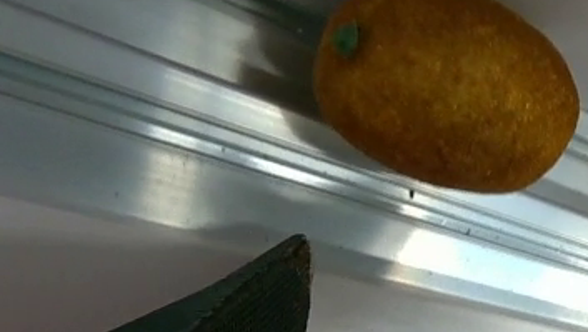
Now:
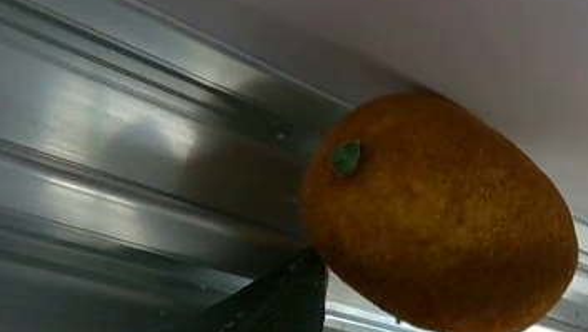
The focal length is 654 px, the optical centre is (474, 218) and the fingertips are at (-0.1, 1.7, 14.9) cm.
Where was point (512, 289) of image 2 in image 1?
[518, 136]
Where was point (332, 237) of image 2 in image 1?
[346, 112]
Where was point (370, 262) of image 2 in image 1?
[384, 128]
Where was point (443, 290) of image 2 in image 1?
[454, 145]
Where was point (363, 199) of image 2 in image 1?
[368, 73]
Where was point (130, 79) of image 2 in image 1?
out of view
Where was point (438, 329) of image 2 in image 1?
[454, 185]
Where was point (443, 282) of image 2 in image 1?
[452, 137]
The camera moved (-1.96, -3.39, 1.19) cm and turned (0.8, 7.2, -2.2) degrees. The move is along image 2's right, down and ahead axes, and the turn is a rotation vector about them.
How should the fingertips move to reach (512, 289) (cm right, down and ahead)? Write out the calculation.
Match in image 1: (518, 136)
Lens distortion: small
Without the rotation = (518, 136) rotated by (-0.8, -7.2, 2.2) degrees = (439, 146)
Shift in y = 146 - 289 = -143 px
Pixels from centre = 146 - 218 = -72 px
Depth = (focal length * move down - pixels from centre * move ahead) / shift = (654 * (-3.39) - (-72) * 1.19) / (-143) = (-2217.06 - (-85.68)) / (-143) = -2131.38 / (-143) = 14.9 cm
Right of the camera = (x - centre x) * depth / focal length = (512 - 474) * 14.9 / 654 = 0.9 cm
Down from the camera = (y - centre y) * depth / focal length = (289 - 218) * 14.9 / 654 = 1.6 cm
Offset = (right, down, depth) - fingertips = (0.9, 1.6, 14.9) - (-0.1, 1.7, 14.9) = (1.0, -0.1, 0.0) cm
Between the fingers? yes
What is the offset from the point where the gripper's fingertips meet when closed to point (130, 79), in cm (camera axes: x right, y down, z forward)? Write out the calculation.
Match in image 1: out of view, so can't triangulate
Estimated depth: about 13.7 cm
Right of the camera = (x - centre x) * depth / focal length = (130 - 474) * 13.7 / 654 = -7.2 cm
Down from the camera = (y - centre y) * depth / focal length = (79 - 218) * 13.7 / 654 = -2.9 cm
Offset = (right, down, depth) - fingertips = (-7.2, -2.9, 13.7) - (-0.1, 1.7, 14.9) = (-7.1, -4.6, -1.2) cm
Between the fingers? no
